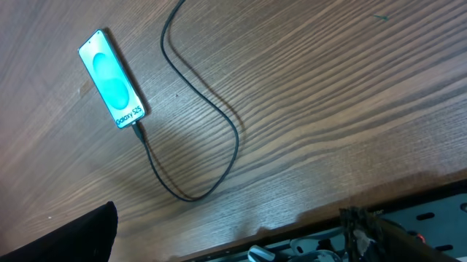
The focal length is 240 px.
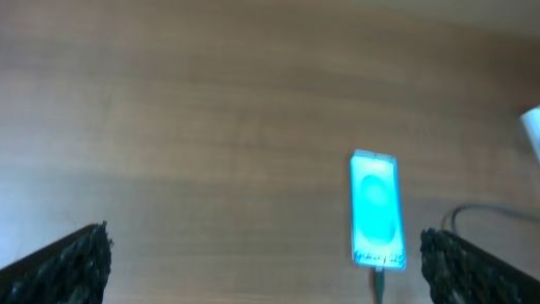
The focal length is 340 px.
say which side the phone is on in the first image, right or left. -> left
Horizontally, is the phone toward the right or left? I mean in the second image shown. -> right
